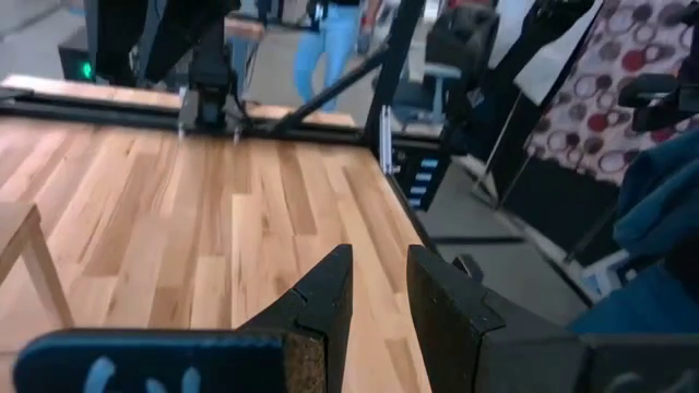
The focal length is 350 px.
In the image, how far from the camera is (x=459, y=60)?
6.780 feet

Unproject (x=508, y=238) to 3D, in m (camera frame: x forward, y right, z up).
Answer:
(2.320, 1.031, -0.255)

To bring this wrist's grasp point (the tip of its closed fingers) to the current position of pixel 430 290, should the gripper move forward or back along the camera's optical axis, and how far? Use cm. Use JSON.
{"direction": "back", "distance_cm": 2.6}

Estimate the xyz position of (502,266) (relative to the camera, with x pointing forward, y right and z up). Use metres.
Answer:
(2.067, 0.886, -0.394)

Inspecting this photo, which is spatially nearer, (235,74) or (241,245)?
(241,245)

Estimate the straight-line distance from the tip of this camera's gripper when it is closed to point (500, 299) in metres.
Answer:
0.043

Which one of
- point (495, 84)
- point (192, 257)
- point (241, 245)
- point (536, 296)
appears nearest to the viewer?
point (192, 257)

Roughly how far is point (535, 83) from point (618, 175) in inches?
28.69

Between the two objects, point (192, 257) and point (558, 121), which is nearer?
point (192, 257)

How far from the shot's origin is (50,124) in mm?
642

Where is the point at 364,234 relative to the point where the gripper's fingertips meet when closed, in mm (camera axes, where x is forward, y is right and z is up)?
(492, 11, -39)

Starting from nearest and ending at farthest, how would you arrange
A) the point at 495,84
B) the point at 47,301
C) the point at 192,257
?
1. the point at 47,301
2. the point at 192,257
3. the point at 495,84

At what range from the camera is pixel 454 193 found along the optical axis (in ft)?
8.637

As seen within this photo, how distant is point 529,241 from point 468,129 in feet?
5.671

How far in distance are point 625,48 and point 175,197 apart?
2.102m

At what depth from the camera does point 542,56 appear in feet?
6.883

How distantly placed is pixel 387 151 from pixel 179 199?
44.4cm

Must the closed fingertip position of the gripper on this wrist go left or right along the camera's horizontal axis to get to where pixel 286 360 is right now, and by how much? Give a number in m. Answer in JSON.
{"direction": "left", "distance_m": 0.017}

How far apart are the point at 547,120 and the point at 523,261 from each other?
85.9 centimetres

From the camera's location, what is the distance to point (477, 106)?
849 millimetres

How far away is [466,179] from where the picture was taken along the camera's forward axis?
2.849m

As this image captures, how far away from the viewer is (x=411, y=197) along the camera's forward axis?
98.0 centimetres

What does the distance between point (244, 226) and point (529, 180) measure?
222.0cm

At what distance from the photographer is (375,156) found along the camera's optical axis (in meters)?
0.840

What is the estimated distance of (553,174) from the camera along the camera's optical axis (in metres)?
2.155

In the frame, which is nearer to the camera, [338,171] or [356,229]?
[356,229]

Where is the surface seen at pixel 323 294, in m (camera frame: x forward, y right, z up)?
(0.071, -0.006, -0.019)
